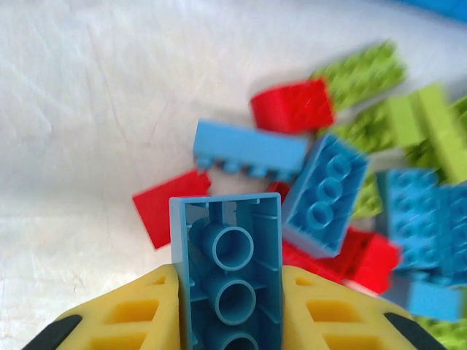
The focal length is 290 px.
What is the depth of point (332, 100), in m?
0.19
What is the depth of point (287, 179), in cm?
16.6
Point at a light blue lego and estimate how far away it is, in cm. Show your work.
Pixel: (242, 305)
Edges: (178, 274), (280, 271)
Span in the image = √((280 - 178)² + (274 - 271)²) = 102 px
True span ≈ 2.9 cm
Depth = focal length · true span / span in the image = 290 · 2.9 / 102 = 8.2 cm
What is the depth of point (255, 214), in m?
0.09
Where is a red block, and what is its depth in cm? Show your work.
Pixel: (299, 107)
Edges: (254, 117), (330, 101)
Span in the image = √((330 - 254)² + (117 - 101)²) = 78 px
True span ≈ 5.0 cm
Depth = focal length · true span / span in the image = 290 · 5.0 / 78 = 18.6 cm
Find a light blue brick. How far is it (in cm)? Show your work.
Pixel: (263, 153)
Edges: (194, 143), (302, 161)
Span in the image = √((302 - 194)² + (161 - 143)²) = 109 px
True span ≈ 6.2 cm
Depth = focal length · true span / span in the image = 290 · 6.2 / 109 = 16.5 cm
